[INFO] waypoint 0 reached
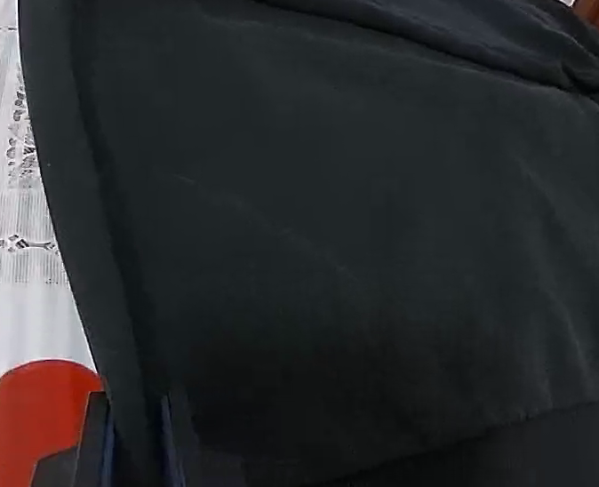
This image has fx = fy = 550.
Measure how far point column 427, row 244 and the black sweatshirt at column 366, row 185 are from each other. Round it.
approximately 0.03m
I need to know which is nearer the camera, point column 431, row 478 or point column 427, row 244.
point column 431, row 478
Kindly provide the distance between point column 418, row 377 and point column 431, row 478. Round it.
approximately 0.03m
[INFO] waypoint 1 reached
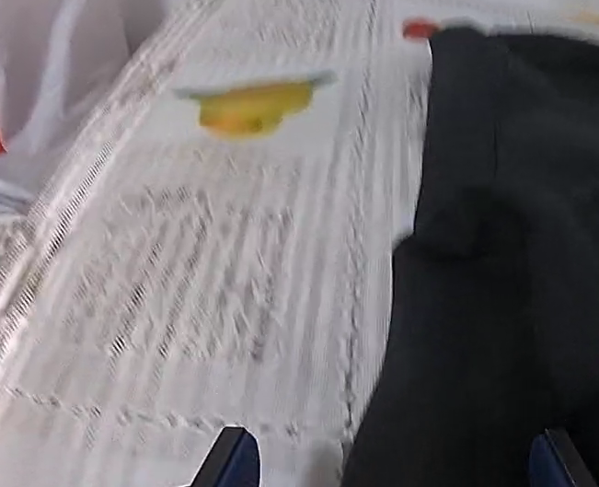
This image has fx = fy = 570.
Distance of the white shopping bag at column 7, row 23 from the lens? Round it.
approximately 0.38m
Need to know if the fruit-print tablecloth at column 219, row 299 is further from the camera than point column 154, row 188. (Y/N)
N
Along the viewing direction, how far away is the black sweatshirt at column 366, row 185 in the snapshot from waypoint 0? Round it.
approximately 0.20m
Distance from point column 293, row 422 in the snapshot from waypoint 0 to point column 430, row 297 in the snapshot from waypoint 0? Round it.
approximately 0.07m
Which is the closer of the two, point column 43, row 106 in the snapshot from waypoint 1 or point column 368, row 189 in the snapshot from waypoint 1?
point column 368, row 189 in the snapshot from waypoint 1
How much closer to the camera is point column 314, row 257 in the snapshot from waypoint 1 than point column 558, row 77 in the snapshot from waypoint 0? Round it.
0.16m
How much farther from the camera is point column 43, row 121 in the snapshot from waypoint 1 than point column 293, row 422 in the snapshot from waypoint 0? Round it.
0.29m
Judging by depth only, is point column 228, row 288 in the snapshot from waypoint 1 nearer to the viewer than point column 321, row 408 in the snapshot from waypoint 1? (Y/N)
N
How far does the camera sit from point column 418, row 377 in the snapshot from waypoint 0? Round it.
approximately 0.16m
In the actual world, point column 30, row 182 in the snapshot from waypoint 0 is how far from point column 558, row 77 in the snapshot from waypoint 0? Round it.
approximately 0.38m
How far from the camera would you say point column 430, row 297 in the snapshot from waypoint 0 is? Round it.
approximately 0.18m
